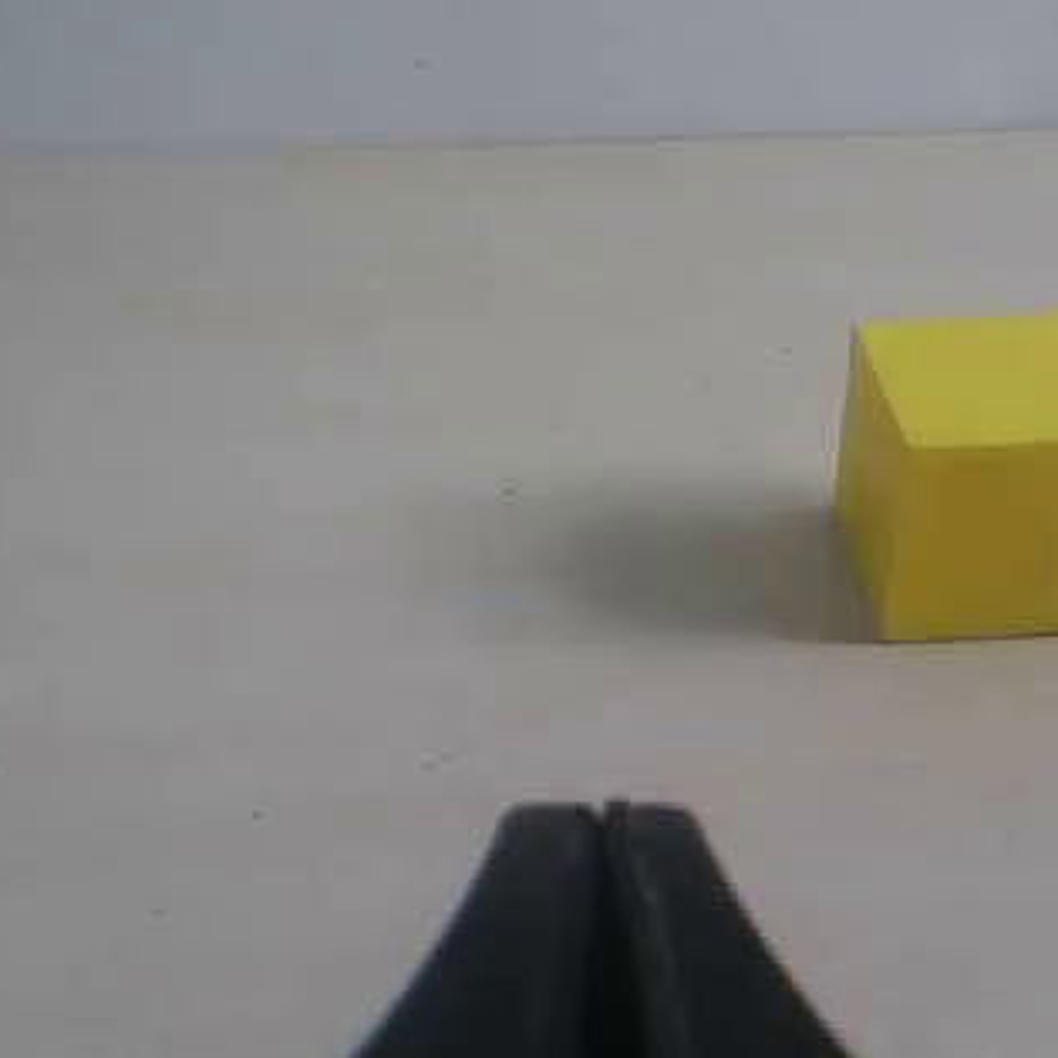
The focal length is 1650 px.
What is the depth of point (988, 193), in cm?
62.3
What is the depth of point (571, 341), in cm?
53.5
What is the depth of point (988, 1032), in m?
0.316
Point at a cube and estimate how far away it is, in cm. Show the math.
Position in the image: (995, 470)
Edges: (994, 317), (1007, 637)
Size in the image = sqrt((1007 - 994)^2 + (637 - 317)^2) = 320 px
True size ≈ 8.0 cm
Depth = focal length * true size / size in the image = 1650 * 8.0 / 320 = 41.2 cm
